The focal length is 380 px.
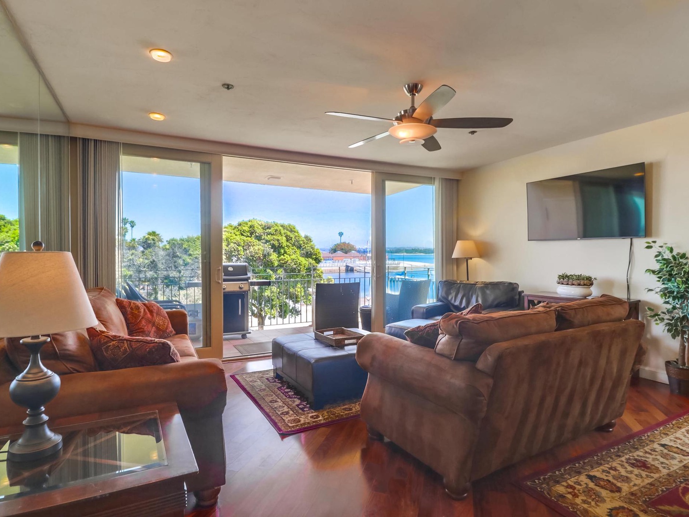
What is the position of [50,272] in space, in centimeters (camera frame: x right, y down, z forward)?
(-98, 5, 124)

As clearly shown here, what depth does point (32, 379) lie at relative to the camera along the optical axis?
123 centimetres

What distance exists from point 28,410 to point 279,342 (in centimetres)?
234

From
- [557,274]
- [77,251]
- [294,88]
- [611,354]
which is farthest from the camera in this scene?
[557,274]

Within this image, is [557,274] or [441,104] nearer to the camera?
[441,104]

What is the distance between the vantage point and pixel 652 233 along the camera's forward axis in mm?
3678

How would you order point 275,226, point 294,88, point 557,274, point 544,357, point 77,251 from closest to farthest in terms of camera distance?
point 544,357 → point 294,88 → point 77,251 → point 557,274 → point 275,226

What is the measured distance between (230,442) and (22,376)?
1.45 metres

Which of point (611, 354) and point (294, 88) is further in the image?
point (294, 88)

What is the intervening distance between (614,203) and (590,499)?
3.07m

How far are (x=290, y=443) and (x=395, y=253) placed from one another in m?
3.51

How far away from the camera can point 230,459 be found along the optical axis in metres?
2.19

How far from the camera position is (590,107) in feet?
10.7

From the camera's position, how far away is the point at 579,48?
2.31 metres

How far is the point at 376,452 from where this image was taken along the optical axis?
2280mm

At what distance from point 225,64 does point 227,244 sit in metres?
5.13

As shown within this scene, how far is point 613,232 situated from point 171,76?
4.27m

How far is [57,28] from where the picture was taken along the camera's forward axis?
2.05 metres

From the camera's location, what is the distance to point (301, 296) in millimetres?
7019

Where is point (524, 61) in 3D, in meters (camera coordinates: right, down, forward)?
(1.16, -1.27, 2.46)

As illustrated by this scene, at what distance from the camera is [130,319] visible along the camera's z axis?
3.04 metres

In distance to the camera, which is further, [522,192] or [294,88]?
[522,192]

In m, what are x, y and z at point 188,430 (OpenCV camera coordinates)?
(-0.73, 0.80, 1.74)
